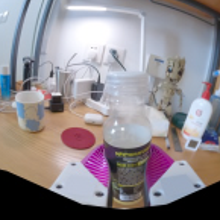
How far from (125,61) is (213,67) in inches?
16.71

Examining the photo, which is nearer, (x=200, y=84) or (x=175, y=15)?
(x=175, y=15)

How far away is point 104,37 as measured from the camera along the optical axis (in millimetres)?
511

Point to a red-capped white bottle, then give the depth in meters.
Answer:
[198,117], 0.343 meters

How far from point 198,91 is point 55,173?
2.146 ft

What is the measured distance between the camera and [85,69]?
0.566 meters

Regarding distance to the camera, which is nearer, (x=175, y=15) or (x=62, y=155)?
(x=62, y=155)

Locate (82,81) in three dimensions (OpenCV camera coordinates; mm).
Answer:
(-101, -102, 468)

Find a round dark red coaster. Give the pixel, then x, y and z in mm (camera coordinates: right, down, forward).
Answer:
(79,138), at (-78, 75, 327)

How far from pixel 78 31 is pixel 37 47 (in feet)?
0.743

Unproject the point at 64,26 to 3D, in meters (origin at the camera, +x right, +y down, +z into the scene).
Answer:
(-0.231, -0.381, 0.511)

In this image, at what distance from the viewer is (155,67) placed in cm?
49.0

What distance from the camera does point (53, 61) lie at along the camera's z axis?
0.582m

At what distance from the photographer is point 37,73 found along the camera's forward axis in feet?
1.950

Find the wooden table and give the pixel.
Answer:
(15, 145)

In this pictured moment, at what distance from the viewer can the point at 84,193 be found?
6.7 cm

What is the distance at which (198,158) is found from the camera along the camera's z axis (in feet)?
0.962

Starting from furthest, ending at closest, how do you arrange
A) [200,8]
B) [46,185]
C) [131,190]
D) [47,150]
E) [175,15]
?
1. [175,15]
2. [200,8]
3. [47,150]
4. [46,185]
5. [131,190]

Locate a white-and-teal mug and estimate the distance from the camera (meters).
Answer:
(29, 108), 0.264 meters

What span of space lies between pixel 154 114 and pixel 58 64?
491mm

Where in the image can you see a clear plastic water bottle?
(126, 132)

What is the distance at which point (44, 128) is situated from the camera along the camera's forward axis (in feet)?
1.090
